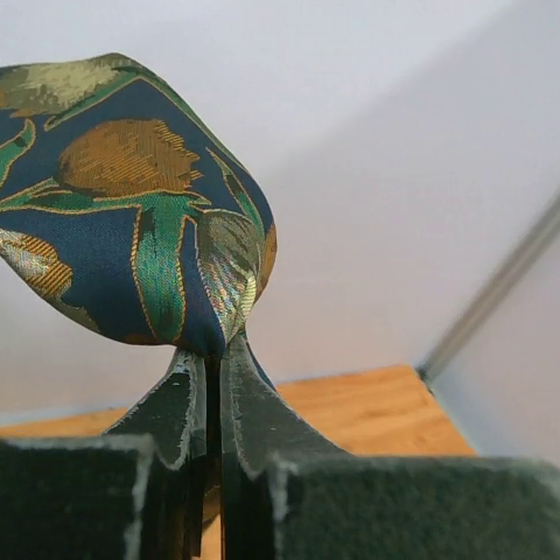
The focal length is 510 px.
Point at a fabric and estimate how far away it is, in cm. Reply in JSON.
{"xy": [64, 151], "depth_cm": 13.3}
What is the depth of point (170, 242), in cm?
12.2
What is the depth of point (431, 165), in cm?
62.4
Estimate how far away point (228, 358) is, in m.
0.117
